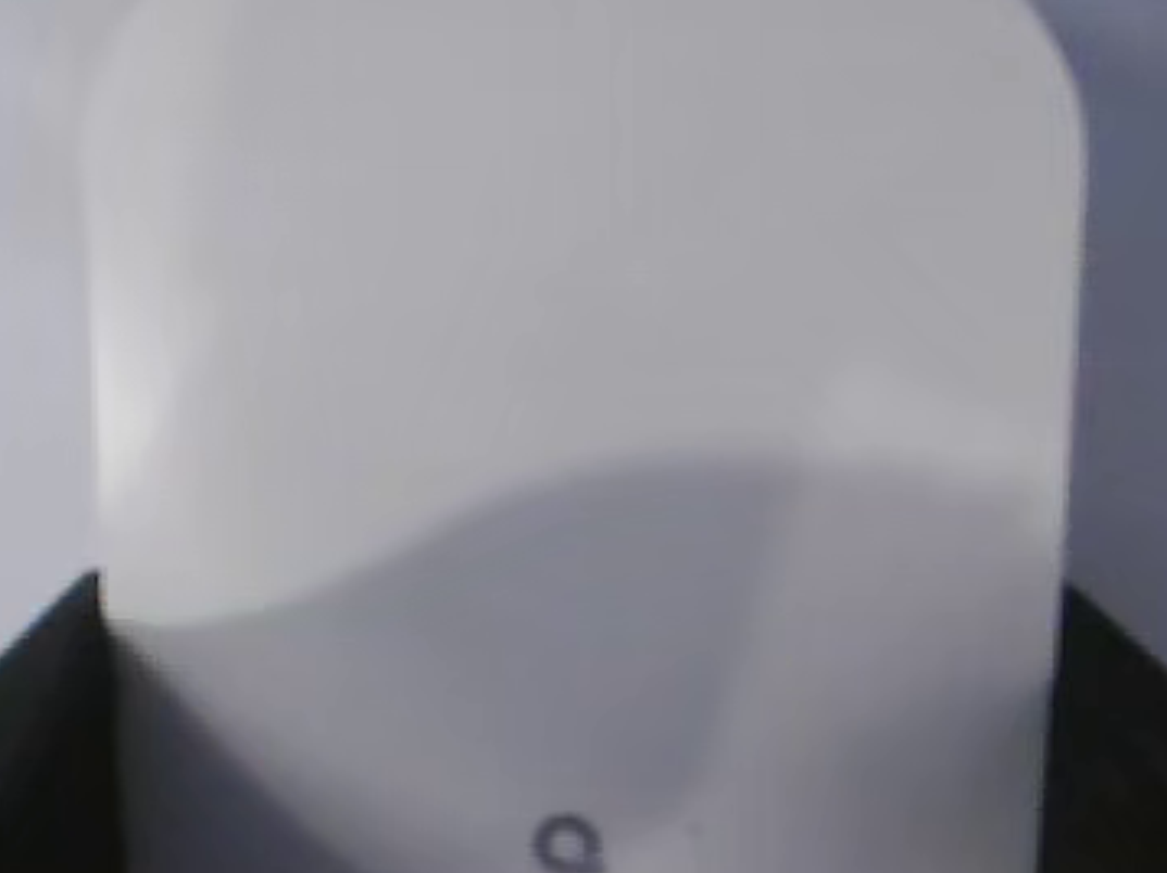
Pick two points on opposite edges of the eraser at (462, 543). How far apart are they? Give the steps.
True span ≈ 6.1 cm
Opposite edges: (102, 543), (1064, 543)
Span in the image = 1064 - 102 = 962 px
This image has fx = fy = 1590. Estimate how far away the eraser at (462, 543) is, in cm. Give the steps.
Depth = focal length · true span / span in the image = 1590 · 6.1 / 962 = 10.1 cm
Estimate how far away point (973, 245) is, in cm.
9.8
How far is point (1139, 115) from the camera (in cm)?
12.9
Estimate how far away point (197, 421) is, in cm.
10.1
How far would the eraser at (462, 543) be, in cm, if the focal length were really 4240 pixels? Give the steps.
Depth = focal length · true span / span in the image = 4240 · 6.1 / 962 = 26.9 cm
